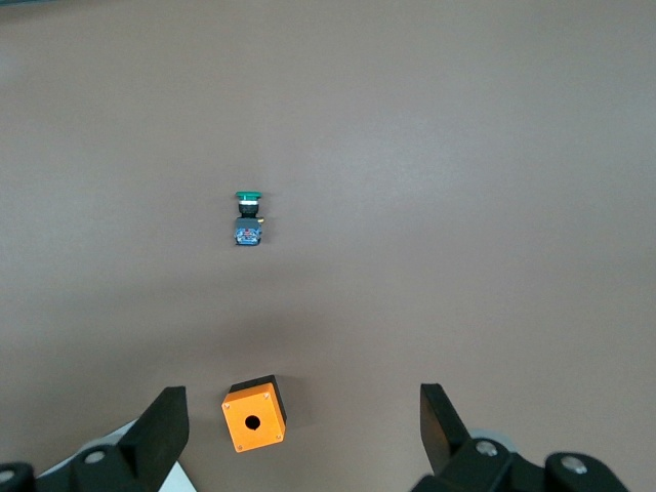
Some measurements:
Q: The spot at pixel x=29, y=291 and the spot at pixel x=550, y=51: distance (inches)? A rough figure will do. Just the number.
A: 35
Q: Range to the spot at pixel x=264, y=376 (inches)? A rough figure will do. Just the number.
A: 25
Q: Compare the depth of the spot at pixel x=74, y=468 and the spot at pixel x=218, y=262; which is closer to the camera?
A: spot at pixel x=74, y=468
